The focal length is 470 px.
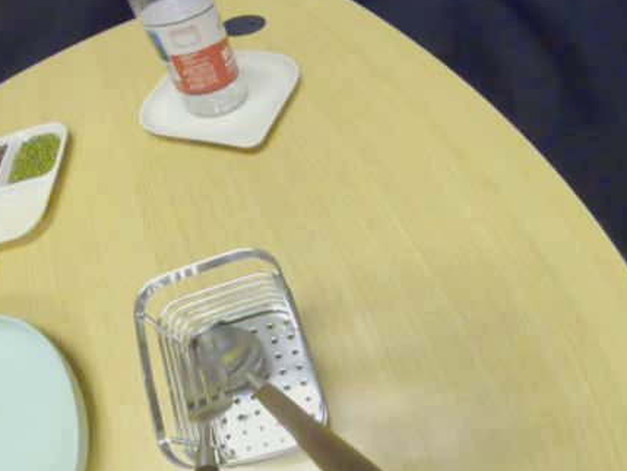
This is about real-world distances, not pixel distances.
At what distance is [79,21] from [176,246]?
1.984ft

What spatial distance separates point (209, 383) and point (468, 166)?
273 mm

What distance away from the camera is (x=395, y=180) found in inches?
14.30

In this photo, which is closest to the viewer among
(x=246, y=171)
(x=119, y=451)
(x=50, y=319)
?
(x=119, y=451)

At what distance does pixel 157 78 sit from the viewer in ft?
1.600

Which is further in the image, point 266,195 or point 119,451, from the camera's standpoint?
point 266,195

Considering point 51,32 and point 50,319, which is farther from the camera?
point 51,32

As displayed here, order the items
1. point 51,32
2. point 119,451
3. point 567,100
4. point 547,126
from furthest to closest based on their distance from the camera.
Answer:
point 547,126 > point 567,100 > point 51,32 > point 119,451

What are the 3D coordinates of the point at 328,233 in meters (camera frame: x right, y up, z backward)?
(0.011, 0.002, -0.341)

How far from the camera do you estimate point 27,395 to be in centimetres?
28.0

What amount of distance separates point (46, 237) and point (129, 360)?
0.549 ft

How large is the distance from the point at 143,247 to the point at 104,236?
4.3 cm

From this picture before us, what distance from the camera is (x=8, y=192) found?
397 mm

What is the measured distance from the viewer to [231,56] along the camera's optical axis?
38.2 cm

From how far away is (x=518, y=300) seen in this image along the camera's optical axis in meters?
0.299

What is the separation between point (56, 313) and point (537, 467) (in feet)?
1.221

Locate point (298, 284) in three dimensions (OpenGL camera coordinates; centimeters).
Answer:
(-1.0, -3.8, -32.0)

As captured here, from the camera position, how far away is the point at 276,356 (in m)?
0.287

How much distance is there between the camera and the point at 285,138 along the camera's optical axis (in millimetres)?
400

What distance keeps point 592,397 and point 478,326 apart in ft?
0.326

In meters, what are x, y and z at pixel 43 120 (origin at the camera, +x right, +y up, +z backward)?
(-0.304, 0.174, -0.479)

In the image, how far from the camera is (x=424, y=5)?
0.843 meters

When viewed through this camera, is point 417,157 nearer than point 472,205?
No
